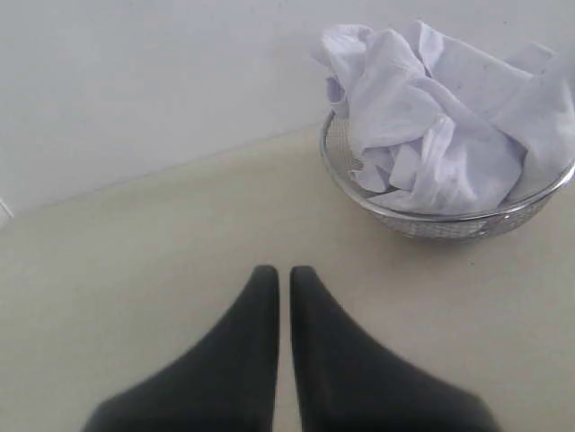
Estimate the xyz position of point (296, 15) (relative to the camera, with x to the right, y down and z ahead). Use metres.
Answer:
(0.013, -0.239, 0.590)

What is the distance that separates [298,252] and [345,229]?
5.2 centimetres

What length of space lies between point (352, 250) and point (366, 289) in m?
0.05

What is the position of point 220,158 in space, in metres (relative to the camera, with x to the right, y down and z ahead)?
(-0.098, -0.055, 0.661)

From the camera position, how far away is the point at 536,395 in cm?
26.6

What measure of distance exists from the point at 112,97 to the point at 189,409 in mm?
616

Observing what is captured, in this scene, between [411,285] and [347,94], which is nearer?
[411,285]

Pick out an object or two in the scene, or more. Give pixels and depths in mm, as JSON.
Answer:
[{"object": "T-shirt", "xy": [440, 117], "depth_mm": 345}, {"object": "basket", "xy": [449, 223], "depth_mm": 343}]

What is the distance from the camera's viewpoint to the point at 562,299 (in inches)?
12.40

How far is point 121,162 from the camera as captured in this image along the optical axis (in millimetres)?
665

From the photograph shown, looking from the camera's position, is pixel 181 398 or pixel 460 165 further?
pixel 460 165

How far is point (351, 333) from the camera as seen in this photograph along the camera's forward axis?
0.275 feet

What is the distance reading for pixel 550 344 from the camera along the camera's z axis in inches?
11.42

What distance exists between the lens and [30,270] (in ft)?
1.75

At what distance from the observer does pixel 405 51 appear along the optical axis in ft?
1.55

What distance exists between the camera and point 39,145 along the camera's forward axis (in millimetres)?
630

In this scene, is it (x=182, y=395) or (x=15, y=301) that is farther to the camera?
(x=15, y=301)

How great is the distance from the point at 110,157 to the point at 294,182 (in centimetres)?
29.4
